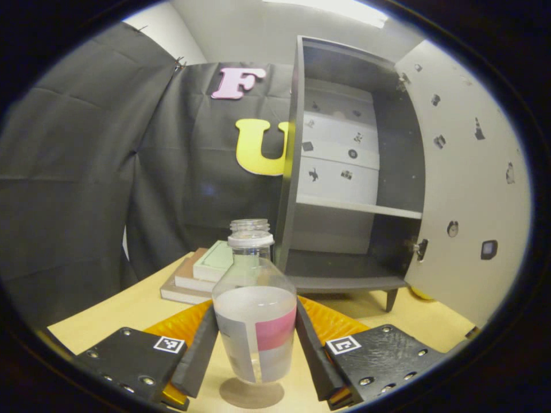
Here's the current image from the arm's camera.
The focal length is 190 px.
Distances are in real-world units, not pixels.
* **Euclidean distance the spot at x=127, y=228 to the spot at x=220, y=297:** 96.0 cm
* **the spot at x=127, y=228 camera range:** 71.8 cm
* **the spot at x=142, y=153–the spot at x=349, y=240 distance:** 108.9 cm
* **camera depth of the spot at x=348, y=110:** 65.4 cm
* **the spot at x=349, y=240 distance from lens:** 64.9 cm
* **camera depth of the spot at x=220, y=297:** 10.0 cm
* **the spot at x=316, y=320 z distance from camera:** 9.2 cm
